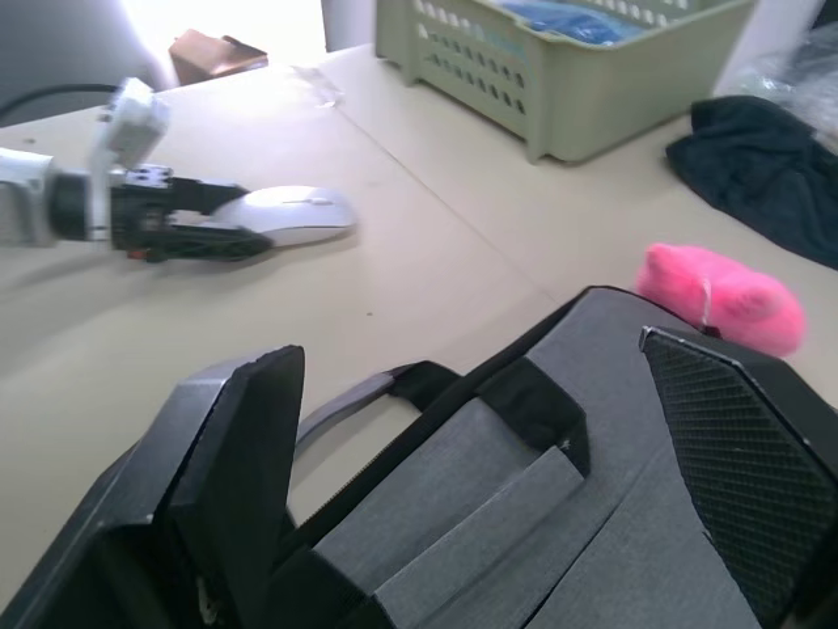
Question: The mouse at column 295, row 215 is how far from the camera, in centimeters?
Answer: 40.6 cm

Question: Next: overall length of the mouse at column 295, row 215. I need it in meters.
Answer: 0.110 m

